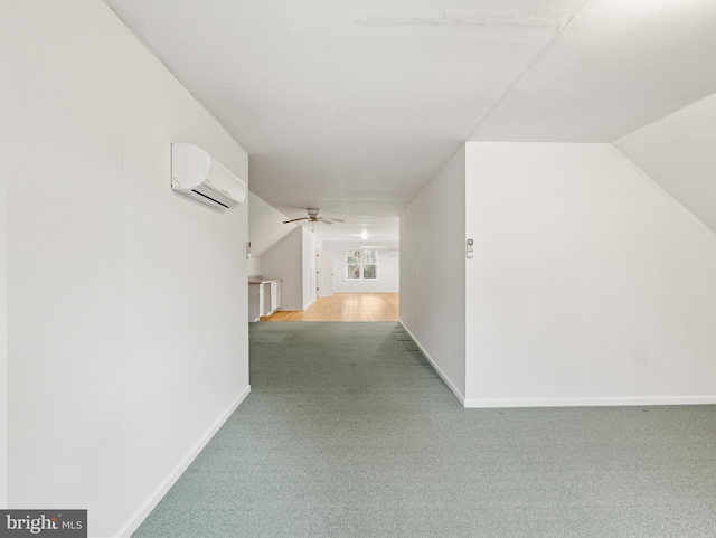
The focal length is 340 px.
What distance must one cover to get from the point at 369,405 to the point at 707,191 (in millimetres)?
2971

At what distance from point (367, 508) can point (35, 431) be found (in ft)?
4.39

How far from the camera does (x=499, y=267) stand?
2754 millimetres

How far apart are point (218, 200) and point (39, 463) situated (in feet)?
5.03

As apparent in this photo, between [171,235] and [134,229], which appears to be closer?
[134,229]

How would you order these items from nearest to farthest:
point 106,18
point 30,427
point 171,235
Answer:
point 30,427, point 106,18, point 171,235

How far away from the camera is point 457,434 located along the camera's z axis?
2.30m

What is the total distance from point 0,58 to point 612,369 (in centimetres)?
383

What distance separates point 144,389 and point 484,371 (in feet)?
7.75

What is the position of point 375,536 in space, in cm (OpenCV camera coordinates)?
(7, 114, 144)

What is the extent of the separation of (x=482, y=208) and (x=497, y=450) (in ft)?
5.72

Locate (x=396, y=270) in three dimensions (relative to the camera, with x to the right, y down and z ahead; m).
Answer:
(1.52, 0.04, 13.36)

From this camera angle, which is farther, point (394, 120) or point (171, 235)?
point (394, 120)

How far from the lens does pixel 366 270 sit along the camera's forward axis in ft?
43.6

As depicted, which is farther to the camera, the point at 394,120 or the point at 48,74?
the point at 394,120

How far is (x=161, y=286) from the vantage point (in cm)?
165

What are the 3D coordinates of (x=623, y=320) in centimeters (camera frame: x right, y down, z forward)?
(218, 42, 277)

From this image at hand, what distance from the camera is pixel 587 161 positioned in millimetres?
2752

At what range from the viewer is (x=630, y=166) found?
2744mm

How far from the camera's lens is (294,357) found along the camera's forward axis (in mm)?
4223

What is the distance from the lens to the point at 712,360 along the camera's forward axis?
9.14 feet

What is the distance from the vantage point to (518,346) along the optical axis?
276cm

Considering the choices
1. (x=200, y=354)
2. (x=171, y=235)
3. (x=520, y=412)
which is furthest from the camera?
(x=520, y=412)
